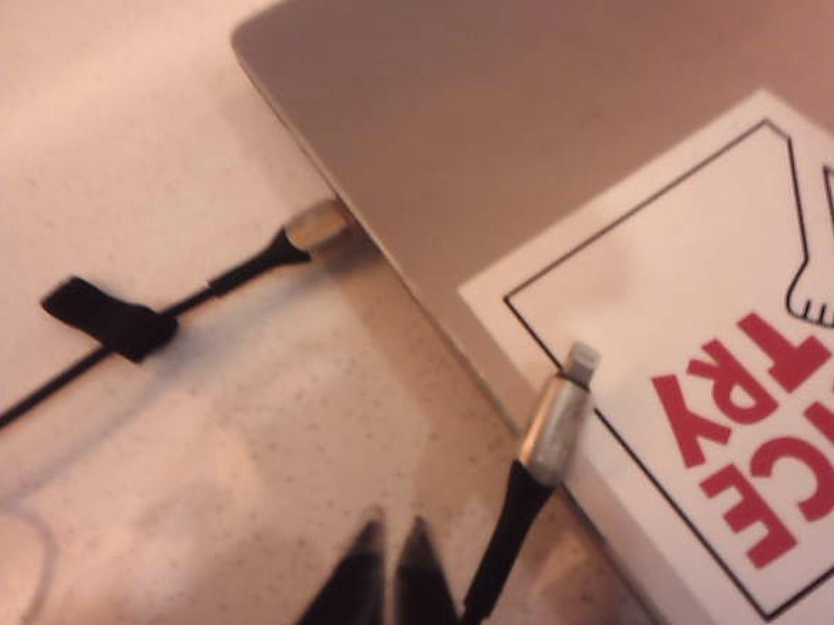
Q1. How far up or down in the gripper frame must the TCP shift to be aligned with the laptop?
A1. Up: 40 millimeters.

Q2. How far is the laptop beyond where the jaws currently end, along the gripper axis?
A2. 117 millimeters.

Q3. Which way, and how far, should the hand shift sideways to be centered on the laptop?
A3. Right: 12 millimeters.

